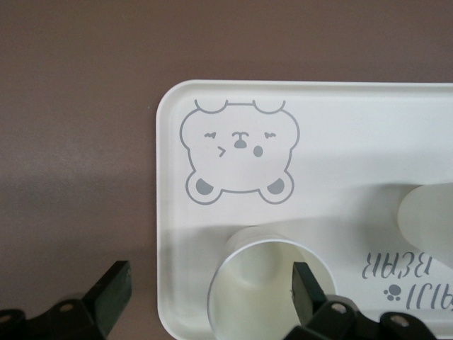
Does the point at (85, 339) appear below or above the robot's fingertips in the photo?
The point at (85, 339) appears below the robot's fingertips in the photo.

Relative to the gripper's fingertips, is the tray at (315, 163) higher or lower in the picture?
In the picture, the tray at (315, 163) appears higher than the gripper's fingertips.

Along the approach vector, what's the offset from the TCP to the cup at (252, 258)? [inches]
Approximately 2.9 in.

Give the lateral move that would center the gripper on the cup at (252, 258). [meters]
Best guess: 0.031 m to the right.

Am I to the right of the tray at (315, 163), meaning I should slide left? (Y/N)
N.

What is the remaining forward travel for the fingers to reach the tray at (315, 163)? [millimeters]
Approximately 82 mm.

